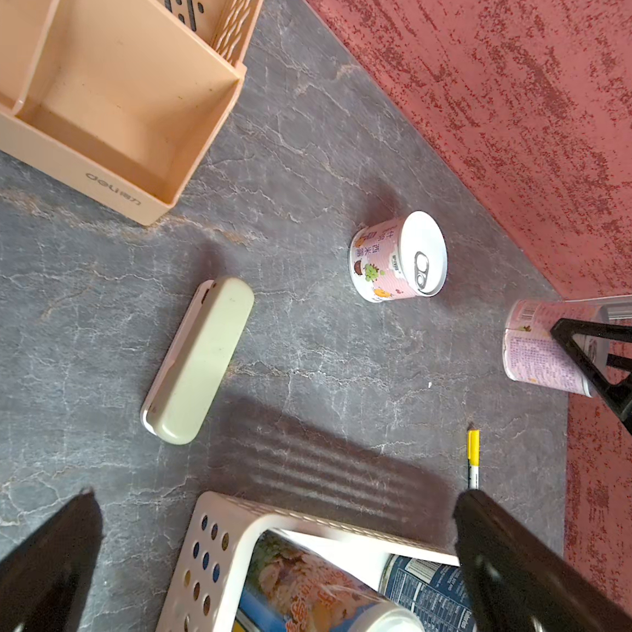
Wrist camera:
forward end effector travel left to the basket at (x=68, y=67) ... 19.3cm.
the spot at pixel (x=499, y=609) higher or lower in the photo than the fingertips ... Lower.
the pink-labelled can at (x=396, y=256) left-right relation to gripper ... Right.
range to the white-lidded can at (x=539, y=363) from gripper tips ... 31.4cm.
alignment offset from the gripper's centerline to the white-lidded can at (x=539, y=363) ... Right 22.4cm, down 9.9cm.
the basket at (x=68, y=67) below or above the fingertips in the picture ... Above.
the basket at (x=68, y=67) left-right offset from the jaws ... Left 12.5cm.
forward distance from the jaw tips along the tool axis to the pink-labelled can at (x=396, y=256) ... 24.7cm.
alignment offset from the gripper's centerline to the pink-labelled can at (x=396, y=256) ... Right 10.6cm, down 2.7cm.
